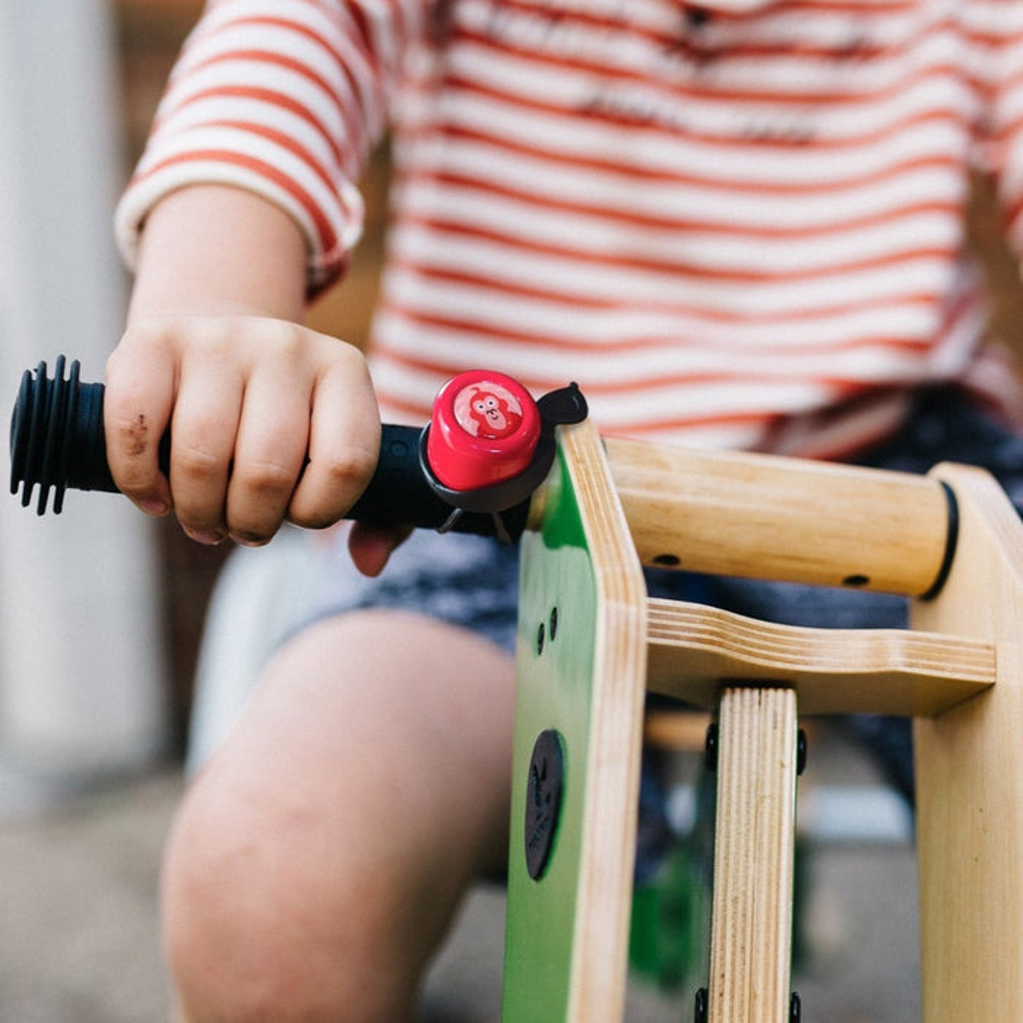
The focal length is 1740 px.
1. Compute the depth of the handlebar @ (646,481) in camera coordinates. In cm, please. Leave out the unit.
44.6
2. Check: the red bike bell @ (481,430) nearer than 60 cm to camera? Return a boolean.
true
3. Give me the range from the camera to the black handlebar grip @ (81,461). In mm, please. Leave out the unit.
405
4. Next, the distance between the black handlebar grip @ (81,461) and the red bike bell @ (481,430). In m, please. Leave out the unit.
0.093
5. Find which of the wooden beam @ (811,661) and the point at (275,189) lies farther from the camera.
point at (275,189)
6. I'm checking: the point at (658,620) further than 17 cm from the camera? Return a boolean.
true
